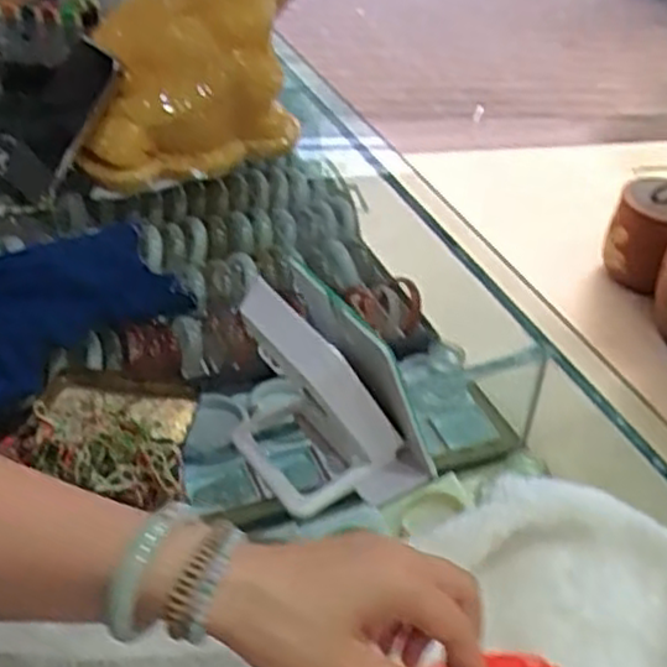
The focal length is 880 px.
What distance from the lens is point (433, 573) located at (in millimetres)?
419

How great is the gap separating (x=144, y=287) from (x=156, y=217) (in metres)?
0.230

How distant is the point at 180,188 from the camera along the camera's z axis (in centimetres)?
100.4

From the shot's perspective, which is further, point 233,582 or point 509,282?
point 509,282

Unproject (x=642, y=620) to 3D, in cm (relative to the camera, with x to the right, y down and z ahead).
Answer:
(19.5, 18.1, 54.2)

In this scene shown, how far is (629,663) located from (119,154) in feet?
2.180

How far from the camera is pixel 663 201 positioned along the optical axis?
7.232 feet

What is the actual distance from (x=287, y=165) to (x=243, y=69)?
0.671ft

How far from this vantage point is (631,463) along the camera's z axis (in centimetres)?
78.3

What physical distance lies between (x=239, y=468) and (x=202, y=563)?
36.7 cm

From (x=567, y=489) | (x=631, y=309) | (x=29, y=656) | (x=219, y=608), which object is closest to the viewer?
(x=219, y=608)

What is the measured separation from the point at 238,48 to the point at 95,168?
18.7 cm

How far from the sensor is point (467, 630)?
1.364ft

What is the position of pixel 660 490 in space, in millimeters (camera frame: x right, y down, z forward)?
(298, 143, 787)

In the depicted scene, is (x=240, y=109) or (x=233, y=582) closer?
(x=233, y=582)

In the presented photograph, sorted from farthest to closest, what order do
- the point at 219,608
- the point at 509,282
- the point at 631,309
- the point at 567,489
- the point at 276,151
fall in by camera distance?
the point at 631,309 → the point at 276,151 → the point at 509,282 → the point at 567,489 → the point at 219,608

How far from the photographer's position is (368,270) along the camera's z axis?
3.285ft

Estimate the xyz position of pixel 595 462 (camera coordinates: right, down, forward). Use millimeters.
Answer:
(241, 118, 797)

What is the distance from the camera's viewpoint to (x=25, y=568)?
40.4 cm

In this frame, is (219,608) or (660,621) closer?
(219,608)

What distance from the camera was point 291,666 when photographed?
0.383 m

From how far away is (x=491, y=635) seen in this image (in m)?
0.536

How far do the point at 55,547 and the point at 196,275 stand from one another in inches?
21.62
